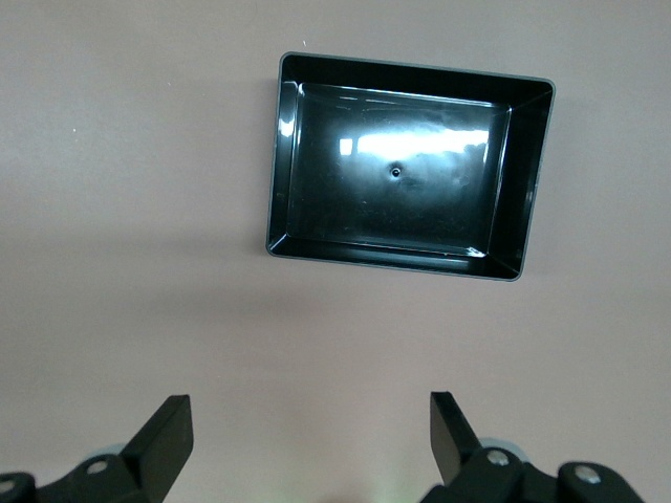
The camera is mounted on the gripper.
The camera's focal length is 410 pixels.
[INFO] depth at the spot at pixel (x=361, y=201) (cm): 59.6
[INFO] camera depth of the spot at pixel (x=193, y=368) (cm): 65.4
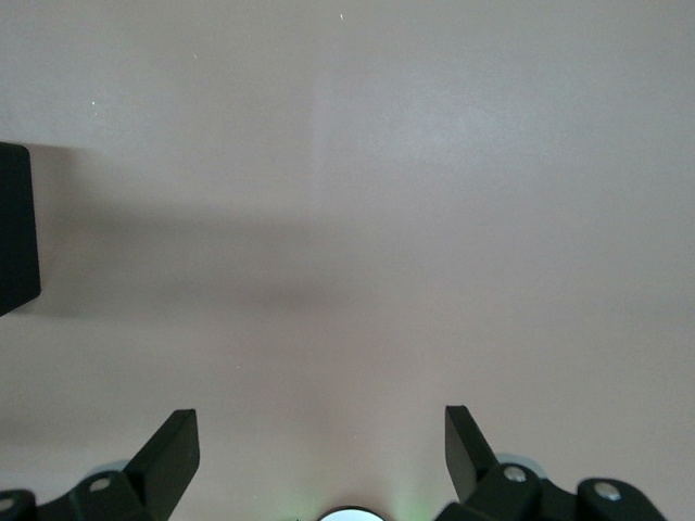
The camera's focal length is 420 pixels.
[INFO] depth at the spot at pixel (x=472, y=163) (cm): 56.8
[INFO] camera depth of the spot at pixel (x=279, y=236) (cm): 60.4
